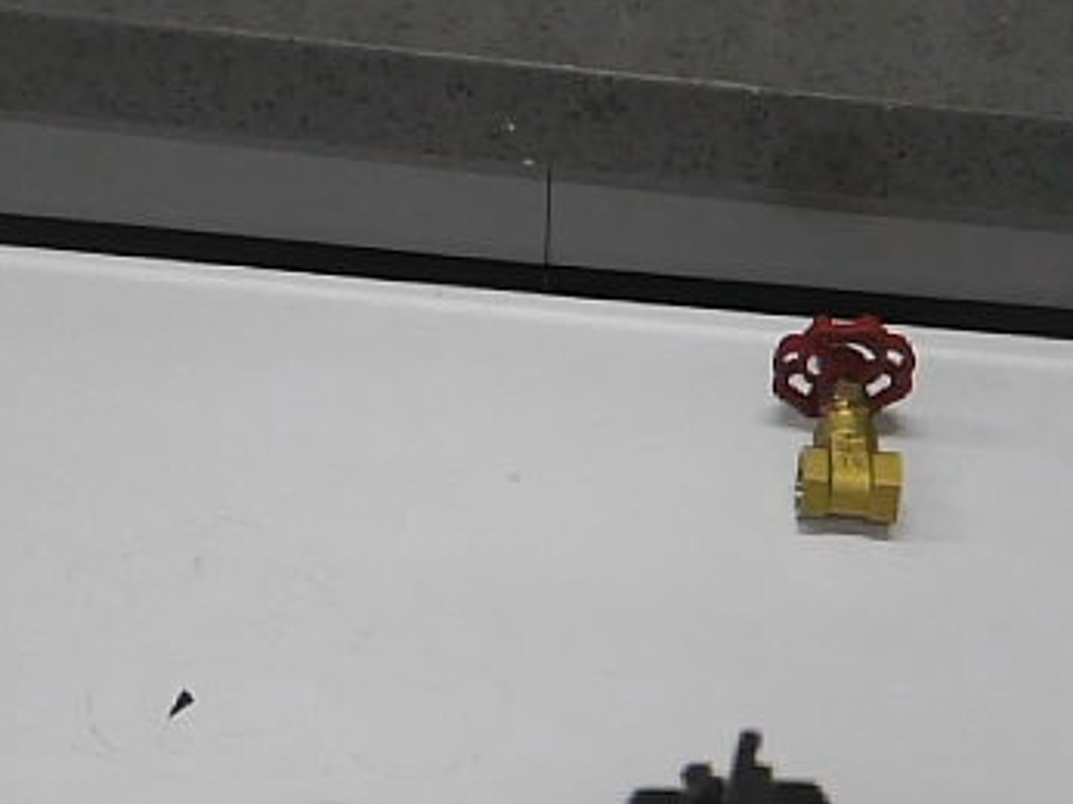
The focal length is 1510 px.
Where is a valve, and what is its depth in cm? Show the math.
Location: (848, 366)
Edges: (832, 513), (847, 319)
Span in the image = sqrt((847 - 832)^2 + (513 - 319)^2) = 195 px
True span: about 7.1 cm
Distance = focal length * true span / span in the image = 1510 * 7.1 / 195 = 55.0 cm
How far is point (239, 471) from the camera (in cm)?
51.3
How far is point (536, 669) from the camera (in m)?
0.46
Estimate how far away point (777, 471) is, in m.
0.54
